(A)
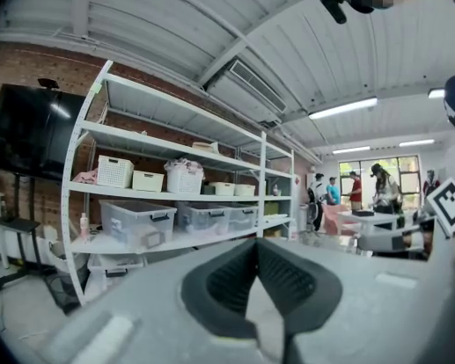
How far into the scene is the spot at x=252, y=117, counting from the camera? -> Estimated at 2.43 meters.
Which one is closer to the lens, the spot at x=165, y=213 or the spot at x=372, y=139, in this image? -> The spot at x=165, y=213 is closest.
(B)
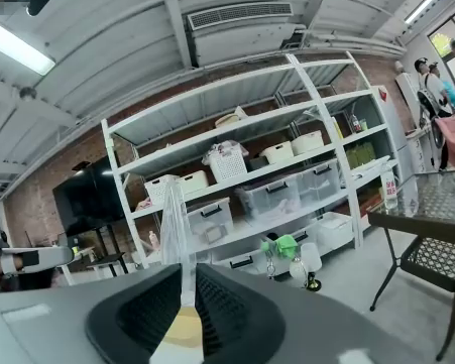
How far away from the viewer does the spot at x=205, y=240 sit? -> It's 1.09 meters away.
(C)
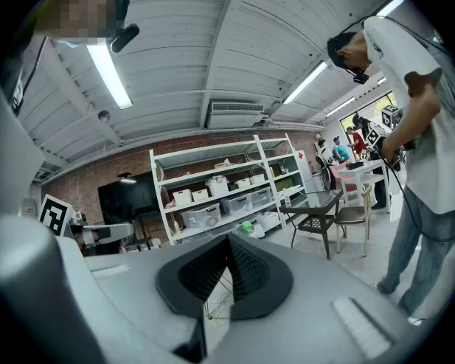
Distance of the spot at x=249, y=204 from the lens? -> Around 1.88 meters.
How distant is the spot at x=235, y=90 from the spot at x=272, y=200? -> Best guess: 2.33 meters.
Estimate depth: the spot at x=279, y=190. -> It's roughly 2.42 meters from the lens.
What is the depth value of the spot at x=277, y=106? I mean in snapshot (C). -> 2.45 meters, roughly.
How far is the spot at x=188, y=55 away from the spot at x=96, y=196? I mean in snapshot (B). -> Roughly 2.08 meters.
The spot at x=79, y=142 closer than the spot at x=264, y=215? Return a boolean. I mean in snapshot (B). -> false
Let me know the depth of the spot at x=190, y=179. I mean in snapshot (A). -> The depth is 1.20 meters.
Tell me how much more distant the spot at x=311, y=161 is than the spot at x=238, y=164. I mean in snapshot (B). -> The gap is 0.58 meters.
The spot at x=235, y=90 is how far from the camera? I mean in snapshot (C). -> It's 1.88 meters away.
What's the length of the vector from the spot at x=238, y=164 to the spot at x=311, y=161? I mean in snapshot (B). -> Approximately 1.10 meters.
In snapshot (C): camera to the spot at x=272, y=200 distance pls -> Somewhere near 2.06 meters.
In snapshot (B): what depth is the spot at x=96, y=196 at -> 1.26 meters.
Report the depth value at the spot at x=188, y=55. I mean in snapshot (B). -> Its depth is about 1.64 meters.
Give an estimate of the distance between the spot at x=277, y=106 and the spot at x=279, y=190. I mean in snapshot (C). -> Close to 2.19 meters.
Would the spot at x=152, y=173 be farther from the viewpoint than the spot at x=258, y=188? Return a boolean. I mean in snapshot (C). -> false
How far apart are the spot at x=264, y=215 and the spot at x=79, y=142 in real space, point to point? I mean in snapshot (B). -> 2.83 meters or so.
